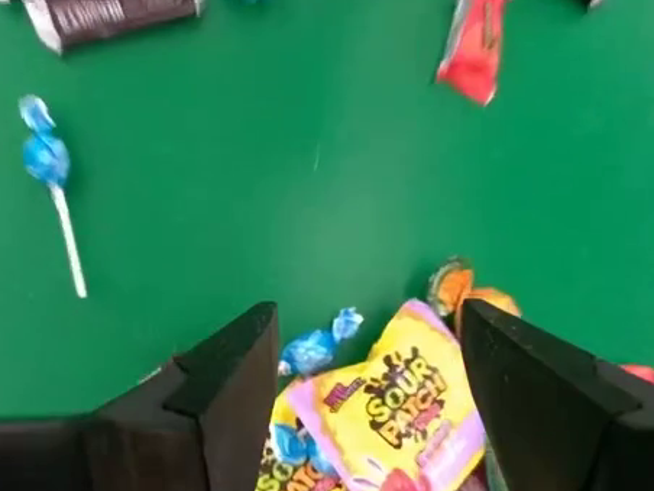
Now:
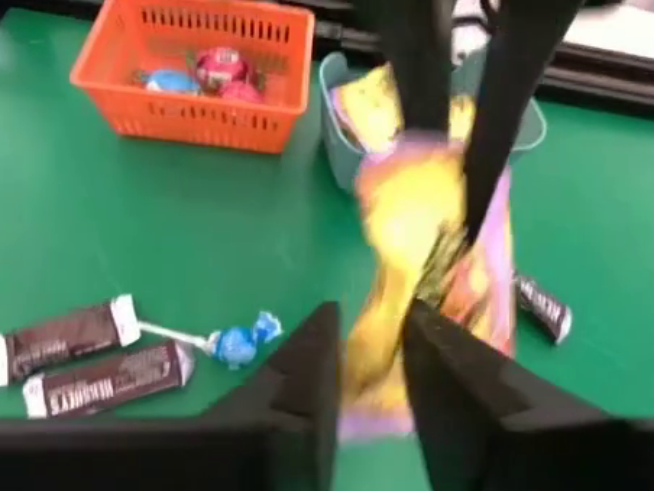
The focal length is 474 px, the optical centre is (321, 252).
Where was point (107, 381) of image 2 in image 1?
[115, 3]
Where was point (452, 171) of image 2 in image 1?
out of view
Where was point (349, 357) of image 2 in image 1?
moved
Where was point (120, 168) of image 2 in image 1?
out of view
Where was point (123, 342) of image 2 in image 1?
out of view
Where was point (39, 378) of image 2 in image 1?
out of view
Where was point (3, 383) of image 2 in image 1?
out of view
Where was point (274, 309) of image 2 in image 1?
out of view
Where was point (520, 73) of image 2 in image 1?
moved
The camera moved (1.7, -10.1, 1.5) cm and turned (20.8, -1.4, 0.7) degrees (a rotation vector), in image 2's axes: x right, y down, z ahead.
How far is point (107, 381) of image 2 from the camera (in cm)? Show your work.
Match in image 1: (115, 3)
Lens distortion: small
Without the rotation = (115, 3) rotated by (-20.8, 1.4, -0.7) degrees = (148, 198)
Disparity in y = 198 - 381 = -183 px
Pixels from centre = 198 - 252 = -54 px
Depth = (focal length * move down - pixels from centre * move ahead) / disparity = (474 * (-10.1) - (-54) * 1.5) / (-183) = (-4787.4 - (-81)) / (-183) = -4706.4 / (-183) = 25.7 cm
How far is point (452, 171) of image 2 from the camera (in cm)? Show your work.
Match in image 1: out of view, so can't triangulate
Depth by eye ≈ 11.6 cm
